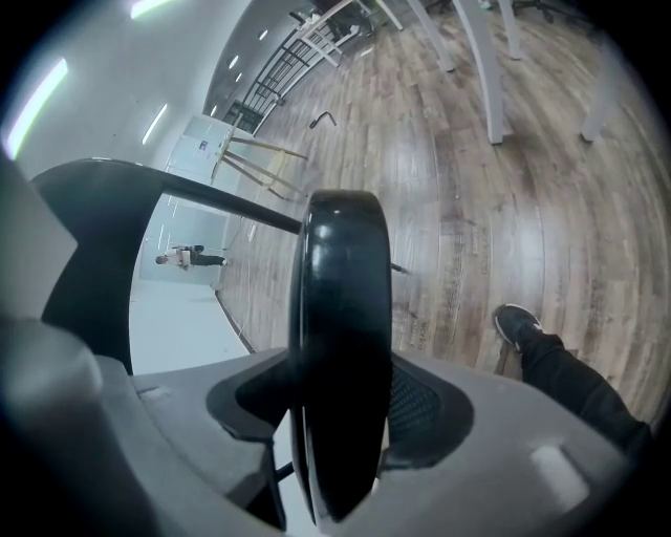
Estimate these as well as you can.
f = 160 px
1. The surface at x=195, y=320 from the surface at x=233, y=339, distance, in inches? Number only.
35.8
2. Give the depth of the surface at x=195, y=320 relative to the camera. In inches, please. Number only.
75.4
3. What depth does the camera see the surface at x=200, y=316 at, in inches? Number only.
83.4
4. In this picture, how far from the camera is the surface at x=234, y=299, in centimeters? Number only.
233.0
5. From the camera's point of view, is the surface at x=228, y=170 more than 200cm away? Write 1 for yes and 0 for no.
1
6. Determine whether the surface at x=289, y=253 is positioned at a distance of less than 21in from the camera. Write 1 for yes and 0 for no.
0
